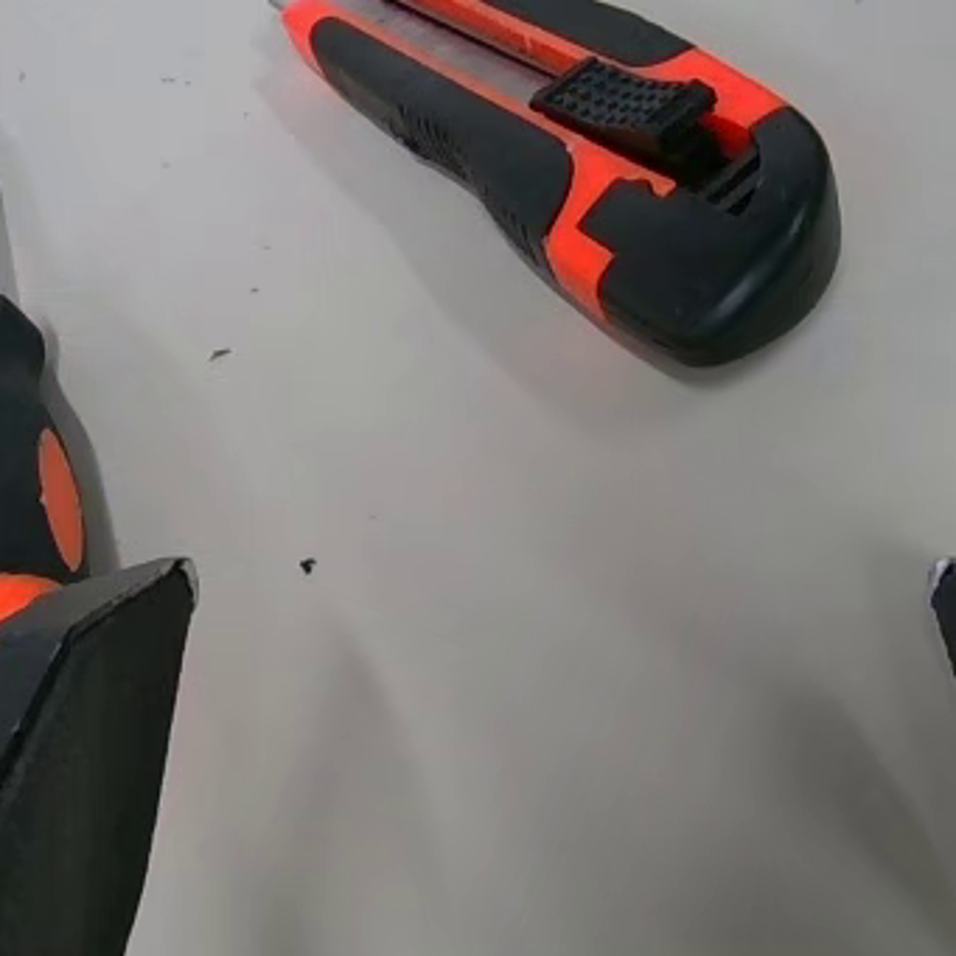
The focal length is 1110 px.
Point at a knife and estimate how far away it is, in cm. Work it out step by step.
Position in the image: (564, 133)
Endpoints: (492, 215), (648, 21)
Size in pixels = √((648 - 492)² + (215 - 21)²) = 249 px
True size ≈ 3.6 cm
Depth = focal length · true size / size in pixels = 1110 · 3.6 / 249 = 16.0 cm
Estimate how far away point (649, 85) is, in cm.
14.6
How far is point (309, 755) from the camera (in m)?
0.13
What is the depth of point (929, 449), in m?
0.12
